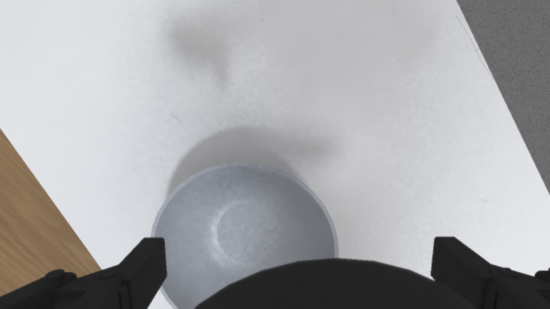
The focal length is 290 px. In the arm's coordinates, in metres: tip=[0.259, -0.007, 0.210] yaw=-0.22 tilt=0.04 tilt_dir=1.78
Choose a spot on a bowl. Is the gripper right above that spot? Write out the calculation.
Bowl: pixel (237, 228)
Spot straight below the gripper: (288, 183)
Offset right in the image ≈ -0.044 m
Offset up in the image ≈ -0.046 m
Image right, in the arm's axes = (cos(yaw), sin(yaw)) = (cos(-0.22), sin(-0.22)) = (0.976, -0.218)
Image up, in the arm's axes = (-sin(yaw), cos(yaw)) = (0.218, 0.976)
Move = offset right × image right + offset up × image up = -0.044 × (0.976, -0.218) + (-0.046) × (0.218, 0.976) = (-0.053, -0.035) m
Goal = tip + move = (0.259, -0.007) + (-0.053, -0.035) = (0.206, -0.042) m
Distance to move = √((-0.053)² + (-0.035)²) = 0.064 m
Lined up (within 0.02 m)? 0.064 ≥ 0.02, so no
